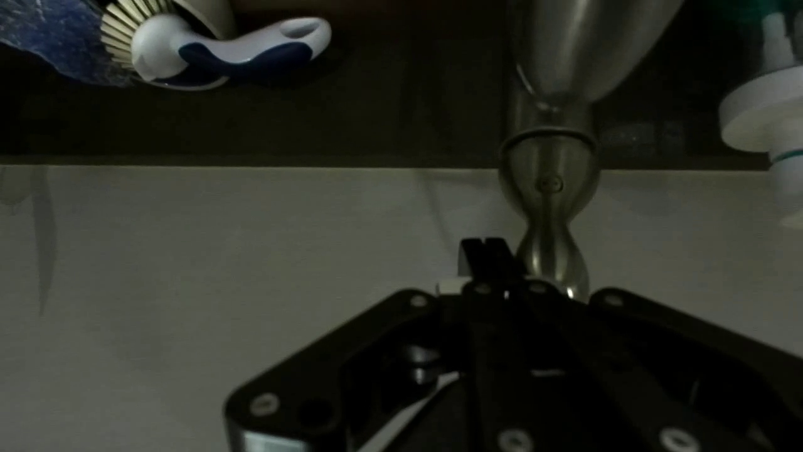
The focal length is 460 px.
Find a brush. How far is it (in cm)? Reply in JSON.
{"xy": [152, 41], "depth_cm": 31.9}
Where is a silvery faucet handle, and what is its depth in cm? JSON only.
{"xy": [547, 165], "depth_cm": 21.4}
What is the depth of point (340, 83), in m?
0.377
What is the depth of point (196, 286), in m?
0.381
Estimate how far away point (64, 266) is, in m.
0.409
